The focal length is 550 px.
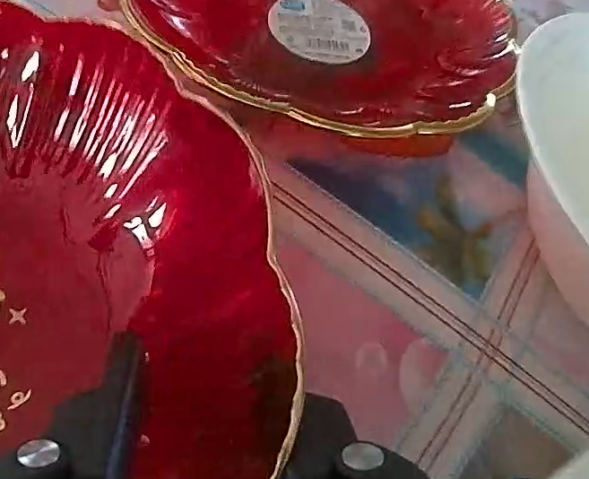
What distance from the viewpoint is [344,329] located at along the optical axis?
168mm

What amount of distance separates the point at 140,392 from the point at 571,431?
14.8 centimetres

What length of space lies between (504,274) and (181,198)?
4.71 inches

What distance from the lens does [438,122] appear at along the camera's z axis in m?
0.19

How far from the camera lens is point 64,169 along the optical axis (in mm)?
147

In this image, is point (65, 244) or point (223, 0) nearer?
point (65, 244)

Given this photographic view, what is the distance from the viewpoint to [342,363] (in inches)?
6.40

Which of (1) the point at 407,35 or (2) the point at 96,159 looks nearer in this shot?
(2) the point at 96,159

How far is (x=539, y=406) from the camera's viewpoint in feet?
0.55

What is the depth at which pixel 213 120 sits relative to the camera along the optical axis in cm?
13.0

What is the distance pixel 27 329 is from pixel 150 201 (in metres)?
0.05

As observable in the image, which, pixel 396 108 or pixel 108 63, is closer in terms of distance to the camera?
pixel 108 63

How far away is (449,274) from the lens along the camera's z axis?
0.605 ft

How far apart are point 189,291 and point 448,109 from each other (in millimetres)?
124

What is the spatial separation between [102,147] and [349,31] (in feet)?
0.44

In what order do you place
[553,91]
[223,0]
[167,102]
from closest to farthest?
[167,102] < [553,91] < [223,0]

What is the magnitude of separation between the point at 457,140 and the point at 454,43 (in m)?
0.05

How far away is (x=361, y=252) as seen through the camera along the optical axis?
18.1cm

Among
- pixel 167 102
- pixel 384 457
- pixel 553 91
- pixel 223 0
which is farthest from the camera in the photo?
pixel 223 0

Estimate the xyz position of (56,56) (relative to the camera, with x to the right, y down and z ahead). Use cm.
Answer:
(-6.6, -5.2, 14.0)

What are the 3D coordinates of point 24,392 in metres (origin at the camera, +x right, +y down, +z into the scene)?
(-0.069, 0.041, 0.128)

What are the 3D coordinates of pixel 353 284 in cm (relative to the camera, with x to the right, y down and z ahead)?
(1.9, 1.4, 17.5)

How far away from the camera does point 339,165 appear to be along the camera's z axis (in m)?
0.20
